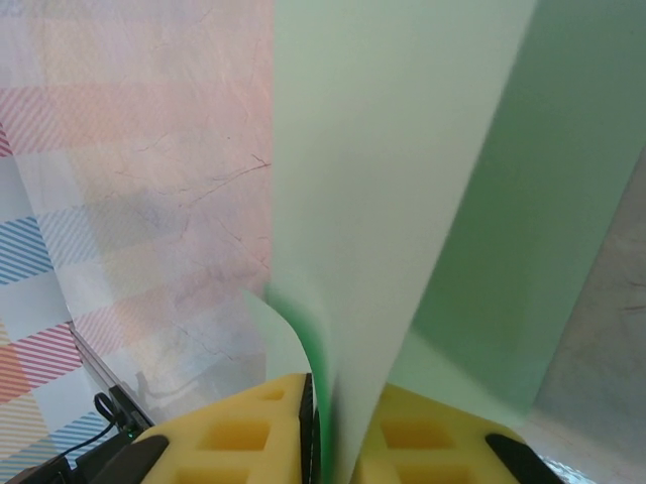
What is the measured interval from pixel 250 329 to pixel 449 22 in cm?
14.3

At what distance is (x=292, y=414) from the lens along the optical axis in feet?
0.224

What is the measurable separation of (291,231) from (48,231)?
486mm

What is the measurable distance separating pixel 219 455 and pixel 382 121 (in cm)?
7.6

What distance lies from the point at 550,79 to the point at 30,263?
0.685 meters

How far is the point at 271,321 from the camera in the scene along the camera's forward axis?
16.1 cm

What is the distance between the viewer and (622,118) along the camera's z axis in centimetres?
6.3

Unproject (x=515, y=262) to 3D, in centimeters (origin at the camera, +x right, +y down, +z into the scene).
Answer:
(4.1, 0.4, 8.3)

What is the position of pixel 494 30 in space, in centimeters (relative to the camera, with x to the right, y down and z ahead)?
(3.2, -3.8, 7.1)

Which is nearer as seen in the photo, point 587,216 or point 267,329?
point 587,216

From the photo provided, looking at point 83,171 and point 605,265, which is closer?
point 605,265

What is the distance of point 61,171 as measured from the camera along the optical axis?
0.346 metres

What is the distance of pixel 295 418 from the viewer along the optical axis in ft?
0.219

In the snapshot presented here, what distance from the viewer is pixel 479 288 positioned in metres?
0.091

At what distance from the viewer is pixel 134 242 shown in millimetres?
260

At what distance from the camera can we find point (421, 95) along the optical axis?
84 mm

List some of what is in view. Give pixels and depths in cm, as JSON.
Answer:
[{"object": "checked wall", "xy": [30, 272], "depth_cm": 57.4}]

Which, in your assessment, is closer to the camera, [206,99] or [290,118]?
[290,118]
